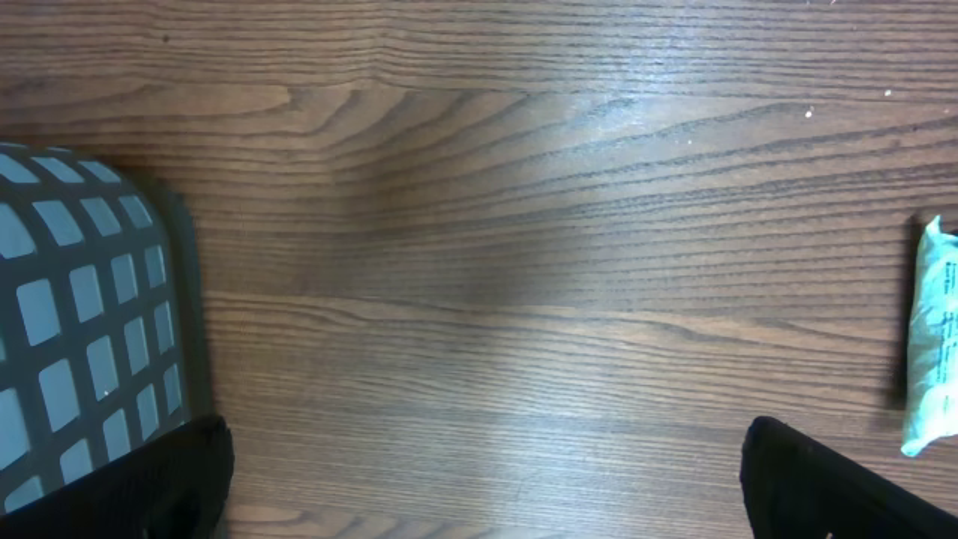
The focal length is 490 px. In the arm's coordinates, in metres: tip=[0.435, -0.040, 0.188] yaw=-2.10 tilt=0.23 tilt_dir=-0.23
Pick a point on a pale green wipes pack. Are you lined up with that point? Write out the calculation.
Pale green wipes pack: at (933, 327)
Where the gripper would land: (501, 250)
Offset right in the picture ≈ 0.237 m
Offset up in the picture ≈ -0.035 m
Picture right, in the arm's axes = (cos(yaw), sin(yaw)) = (cos(-2.10), sin(-2.10)) = (-0.505, -0.863)
Picture up, in the arm's axes = (-sin(yaw), cos(yaw)) = (0.863, -0.505)
Move = offset right × picture right + offset up × picture up = 0.237 × (-0.505, -0.863) + (-0.035) × (0.863, -0.505) = (-0.150, -0.187) m
New position = tip + move = (0.435, -0.040) + (-0.150, -0.187) = (0.285, -0.227) m
Distance to move = √((-0.150)² + (-0.187)²) = 0.240 m
Lined up (within 0.02 m)? 0.240 ≥ 0.02, so no
